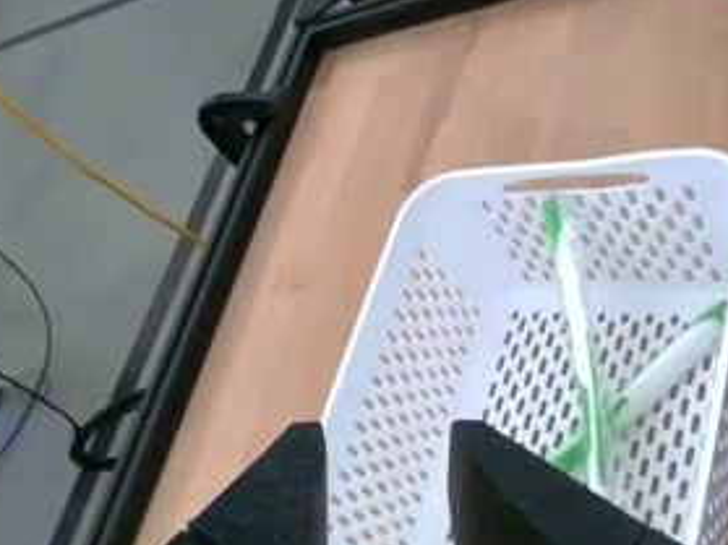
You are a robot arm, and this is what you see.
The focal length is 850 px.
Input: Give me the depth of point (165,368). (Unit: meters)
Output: 0.52 meters
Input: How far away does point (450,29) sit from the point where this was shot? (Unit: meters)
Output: 0.59 meters
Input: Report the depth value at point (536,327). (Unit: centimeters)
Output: 41 centimeters
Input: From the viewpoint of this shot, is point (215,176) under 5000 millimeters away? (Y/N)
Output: Y
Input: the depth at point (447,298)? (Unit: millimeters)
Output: 404 millimeters
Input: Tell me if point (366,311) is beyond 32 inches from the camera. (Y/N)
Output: N
